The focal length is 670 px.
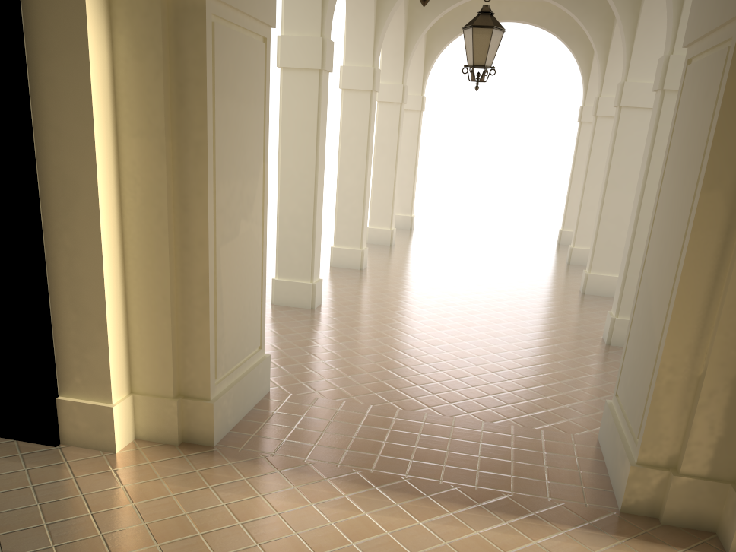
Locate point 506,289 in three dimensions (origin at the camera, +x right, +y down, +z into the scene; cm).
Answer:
(282, 28, 1369)

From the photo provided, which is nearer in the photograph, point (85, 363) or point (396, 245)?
point (85, 363)

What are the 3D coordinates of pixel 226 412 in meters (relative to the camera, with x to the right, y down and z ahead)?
(-1.31, 1.25, 6.04)

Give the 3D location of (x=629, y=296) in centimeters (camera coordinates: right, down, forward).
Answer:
(387, 30, 993)

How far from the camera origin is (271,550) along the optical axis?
4321 mm

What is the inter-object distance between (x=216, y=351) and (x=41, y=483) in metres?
1.75

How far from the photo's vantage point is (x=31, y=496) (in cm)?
478

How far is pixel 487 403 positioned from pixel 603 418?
1.31 metres

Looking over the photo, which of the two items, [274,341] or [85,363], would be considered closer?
[85,363]

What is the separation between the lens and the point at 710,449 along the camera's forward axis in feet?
16.0

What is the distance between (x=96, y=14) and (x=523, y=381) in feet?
19.2

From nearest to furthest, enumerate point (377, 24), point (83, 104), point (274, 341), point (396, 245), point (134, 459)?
point (83, 104) → point (134, 459) → point (274, 341) → point (377, 24) → point (396, 245)

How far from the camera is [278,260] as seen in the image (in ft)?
35.9

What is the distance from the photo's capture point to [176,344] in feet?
18.8

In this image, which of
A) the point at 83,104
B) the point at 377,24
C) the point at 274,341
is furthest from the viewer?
the point at 377,24

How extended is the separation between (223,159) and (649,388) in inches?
153

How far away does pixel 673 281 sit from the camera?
197 inches

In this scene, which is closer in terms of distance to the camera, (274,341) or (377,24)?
(274,341)

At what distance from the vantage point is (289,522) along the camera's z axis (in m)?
4.67

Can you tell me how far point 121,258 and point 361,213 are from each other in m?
9.18

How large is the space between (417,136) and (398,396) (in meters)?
15.3

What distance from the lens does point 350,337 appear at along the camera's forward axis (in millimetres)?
9479

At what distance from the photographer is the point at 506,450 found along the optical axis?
615 cm
